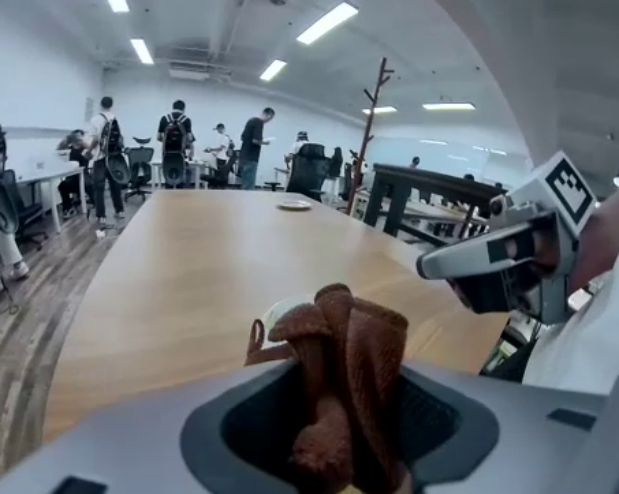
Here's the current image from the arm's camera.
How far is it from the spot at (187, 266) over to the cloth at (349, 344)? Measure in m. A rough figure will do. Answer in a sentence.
The distance from the spot at (187, 266) to the cloth at (349, 344) is 0.3 metres.
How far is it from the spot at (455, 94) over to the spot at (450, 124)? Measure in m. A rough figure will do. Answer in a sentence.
The distance from the spot at (455, 94) to the spot at (450, 124) is 0.7 metres.
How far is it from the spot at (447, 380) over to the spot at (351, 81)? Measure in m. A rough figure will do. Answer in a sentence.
The distance from the spot at (447, 380) to the spot at (351, 81) is 6.1 metres.
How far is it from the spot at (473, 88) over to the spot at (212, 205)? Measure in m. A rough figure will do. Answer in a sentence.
The distance from the spot at (473, 88) to the spot at (212, 205) is 5.3 metres.
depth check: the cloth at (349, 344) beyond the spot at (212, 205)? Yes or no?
no
